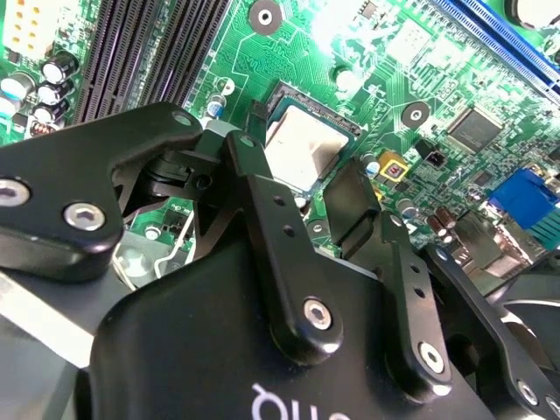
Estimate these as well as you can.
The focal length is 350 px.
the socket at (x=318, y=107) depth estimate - 143 millimeters
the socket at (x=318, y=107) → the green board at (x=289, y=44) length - 27 millimeters
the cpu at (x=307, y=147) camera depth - 150 millimeters
